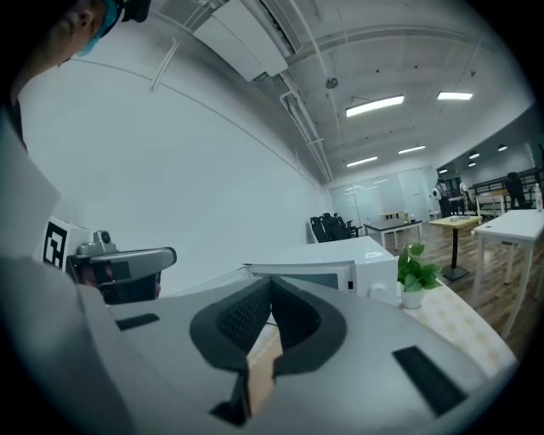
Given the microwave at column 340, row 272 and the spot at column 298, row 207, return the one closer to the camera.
the microwave at column 340, row 272
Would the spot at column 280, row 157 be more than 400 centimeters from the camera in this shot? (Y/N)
N
